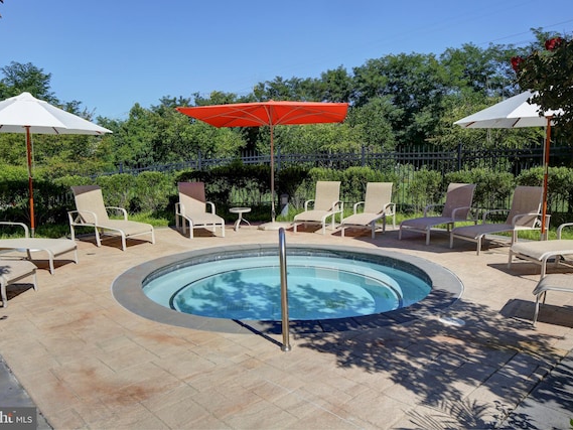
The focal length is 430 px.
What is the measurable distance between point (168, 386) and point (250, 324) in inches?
50.2

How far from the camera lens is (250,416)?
268 centimetres

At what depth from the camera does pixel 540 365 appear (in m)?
3.29

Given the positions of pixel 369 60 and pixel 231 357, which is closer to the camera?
pixel 231 357

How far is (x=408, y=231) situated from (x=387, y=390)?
22.5ft

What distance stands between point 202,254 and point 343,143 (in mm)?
20523

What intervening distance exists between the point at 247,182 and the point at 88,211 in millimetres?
5089

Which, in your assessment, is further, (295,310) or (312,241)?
(312,241)

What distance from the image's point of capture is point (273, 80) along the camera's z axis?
4657 cm

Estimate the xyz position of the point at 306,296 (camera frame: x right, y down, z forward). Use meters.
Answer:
(0.28, 1.13, 6.00)

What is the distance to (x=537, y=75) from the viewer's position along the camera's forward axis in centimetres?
243

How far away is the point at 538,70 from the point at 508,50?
45186 mm

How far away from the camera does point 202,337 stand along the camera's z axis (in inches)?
156

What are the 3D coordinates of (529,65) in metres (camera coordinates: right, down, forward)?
(1.40, -0.86, 2.49)

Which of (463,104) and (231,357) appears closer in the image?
(231,357)

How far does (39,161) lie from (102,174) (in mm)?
10688

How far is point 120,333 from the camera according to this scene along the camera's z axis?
4.08 metres

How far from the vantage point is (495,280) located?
5675mm

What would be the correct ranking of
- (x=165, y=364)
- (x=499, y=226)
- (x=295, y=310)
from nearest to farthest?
(x=165, y=364) < (x=295, y=310) < (x=499, y=226)

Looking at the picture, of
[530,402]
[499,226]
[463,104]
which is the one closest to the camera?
[530,402]

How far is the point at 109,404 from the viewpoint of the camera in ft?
9.38

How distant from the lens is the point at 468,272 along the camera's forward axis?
6.05m

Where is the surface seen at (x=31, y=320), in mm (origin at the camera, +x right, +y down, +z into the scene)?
(-2614, 1084, 4441)
